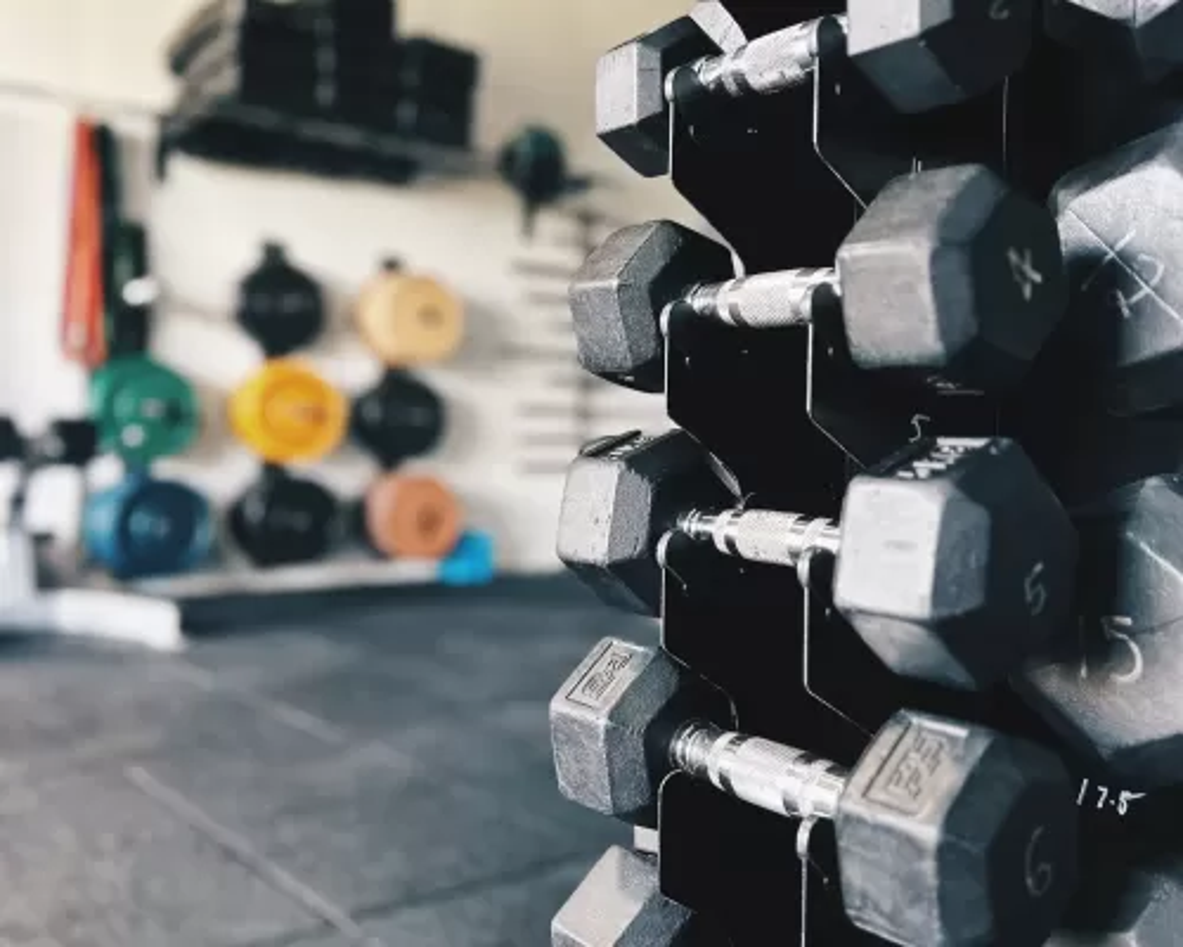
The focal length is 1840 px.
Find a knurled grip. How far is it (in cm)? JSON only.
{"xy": [760, 772], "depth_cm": 74.2}
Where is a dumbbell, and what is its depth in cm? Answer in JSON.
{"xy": [895, 545], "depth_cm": 70.8}
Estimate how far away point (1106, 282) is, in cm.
72.7
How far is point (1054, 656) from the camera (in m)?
0.733
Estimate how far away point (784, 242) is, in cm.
76.6
